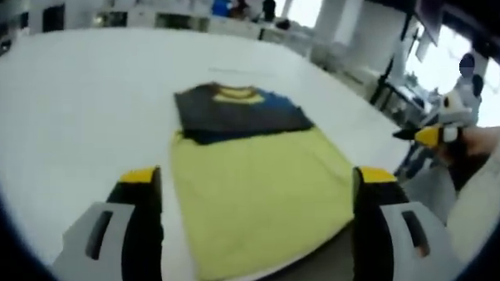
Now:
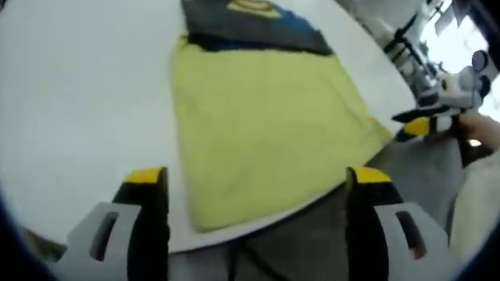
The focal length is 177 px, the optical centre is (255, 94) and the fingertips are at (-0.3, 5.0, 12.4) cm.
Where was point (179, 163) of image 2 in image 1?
[183, 232]
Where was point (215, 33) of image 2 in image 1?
[206, 128]
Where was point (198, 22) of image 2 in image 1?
[190, 117]
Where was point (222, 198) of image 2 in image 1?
[222, 258]
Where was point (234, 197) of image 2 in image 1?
[232, 256]
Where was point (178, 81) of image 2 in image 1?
[178, 171]
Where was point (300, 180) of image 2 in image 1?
[288, 241]
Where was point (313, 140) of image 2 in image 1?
[298, 208]
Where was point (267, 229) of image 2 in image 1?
[265, 280]
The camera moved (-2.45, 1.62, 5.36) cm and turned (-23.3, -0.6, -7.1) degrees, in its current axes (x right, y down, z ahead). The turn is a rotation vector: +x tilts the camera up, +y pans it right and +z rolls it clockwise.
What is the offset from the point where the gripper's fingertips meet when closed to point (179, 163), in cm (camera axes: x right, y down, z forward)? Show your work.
In image 1: (183, 232)
Lens distortion: too large to triangulate
Depth ≈ 14.9 cm
Right of the camera ≈ -7.3 cm
Down from the camera ≈ 6.6 cm
From the fingertips = (right, down, depth) - fingertips = (-7.3, 6.6, 14.9) - (-0.3, 5.0, 12.4) = (-7.0, 1.6, 2.5) cm
Between the fingers? no
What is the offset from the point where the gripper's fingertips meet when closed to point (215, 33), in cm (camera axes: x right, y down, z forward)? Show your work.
In image 1: (206, 128)
Lens distortion: too large to triangulate
Depth ≈ 26.8 cm
Right of the camera ≈ -6.5 cm
Down from the camera ≈ -9.7 cm
From the fingertips = (right, down, depth) - fingertips = (-6.5, -9.7, 26.8) - (-0.3, 5.0, 12.4) = (-6.2, -14.7, 14.4) cm
Between the fingers? no
